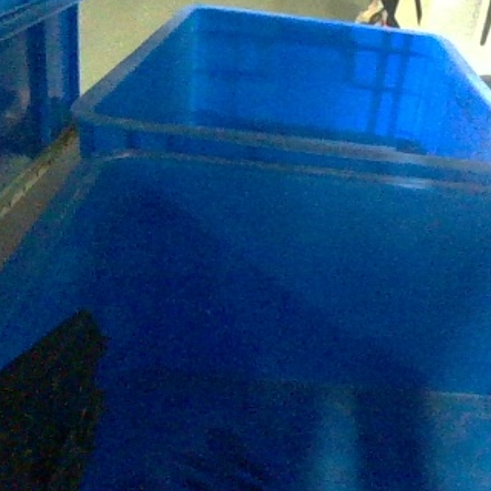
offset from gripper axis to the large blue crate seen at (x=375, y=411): 3.2 cm to the right and 26.6 cm down.
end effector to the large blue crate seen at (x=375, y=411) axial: 21.4 cm.
